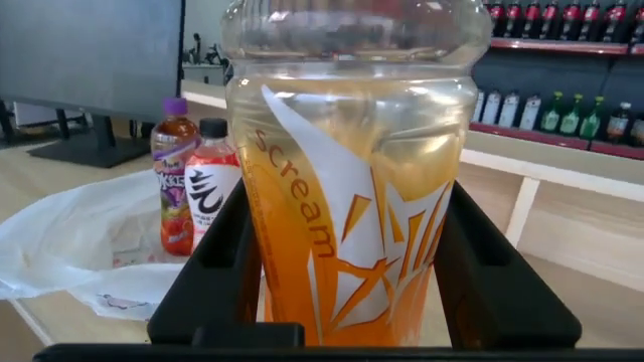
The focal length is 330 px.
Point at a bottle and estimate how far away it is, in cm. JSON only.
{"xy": [175, 132], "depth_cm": 41.1}
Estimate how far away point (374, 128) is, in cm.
7.1
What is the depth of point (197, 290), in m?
0.074
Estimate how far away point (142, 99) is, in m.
0.754
